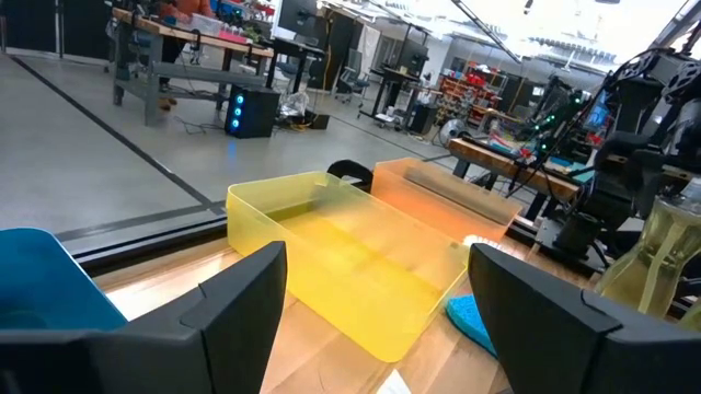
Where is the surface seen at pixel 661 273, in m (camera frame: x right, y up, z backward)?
(0.327, -0.078, -0.373)

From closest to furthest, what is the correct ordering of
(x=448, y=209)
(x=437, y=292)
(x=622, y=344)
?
(x=622, y=344), (x=437, y=292), (x=448, y=209)

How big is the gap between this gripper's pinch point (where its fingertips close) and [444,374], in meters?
0.263

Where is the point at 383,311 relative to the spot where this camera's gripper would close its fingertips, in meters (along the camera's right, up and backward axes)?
(0.016, -0.073, -0.185)

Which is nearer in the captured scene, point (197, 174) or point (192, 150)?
point (197, 174)

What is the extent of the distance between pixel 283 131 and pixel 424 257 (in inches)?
146.97

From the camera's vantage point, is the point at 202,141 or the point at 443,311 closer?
the point at 443,311

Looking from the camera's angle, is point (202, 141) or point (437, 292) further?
point (202, 141)

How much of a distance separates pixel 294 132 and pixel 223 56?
3.469ft

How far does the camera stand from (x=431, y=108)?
4.646 metres

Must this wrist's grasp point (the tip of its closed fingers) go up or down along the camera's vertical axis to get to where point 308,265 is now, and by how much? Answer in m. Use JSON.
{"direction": "down", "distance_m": 0.042}

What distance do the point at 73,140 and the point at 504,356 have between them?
303.3 centimetres

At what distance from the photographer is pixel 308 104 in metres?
4.460

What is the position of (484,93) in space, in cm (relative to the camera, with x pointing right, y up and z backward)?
(165.3, 133.9, -443.8)

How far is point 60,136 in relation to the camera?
237.4 centimetres

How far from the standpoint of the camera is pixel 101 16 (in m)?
3.598

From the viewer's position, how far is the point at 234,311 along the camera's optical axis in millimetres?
68

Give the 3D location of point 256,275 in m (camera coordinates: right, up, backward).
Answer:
(-0.022, -0.017, -0.080)

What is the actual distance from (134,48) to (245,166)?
63.24 inches

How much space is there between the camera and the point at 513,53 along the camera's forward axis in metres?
4.381

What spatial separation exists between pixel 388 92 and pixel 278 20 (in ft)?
6.007

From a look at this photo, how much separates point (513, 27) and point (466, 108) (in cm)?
111.4

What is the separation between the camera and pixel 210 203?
7.006 ft

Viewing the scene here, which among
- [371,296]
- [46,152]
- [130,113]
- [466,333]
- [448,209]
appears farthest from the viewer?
[130,113]

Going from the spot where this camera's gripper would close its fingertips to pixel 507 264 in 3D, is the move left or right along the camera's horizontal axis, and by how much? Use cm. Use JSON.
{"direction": "right", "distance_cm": 2.9}

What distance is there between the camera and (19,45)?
3440 millimetres

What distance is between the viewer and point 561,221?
0.806 m
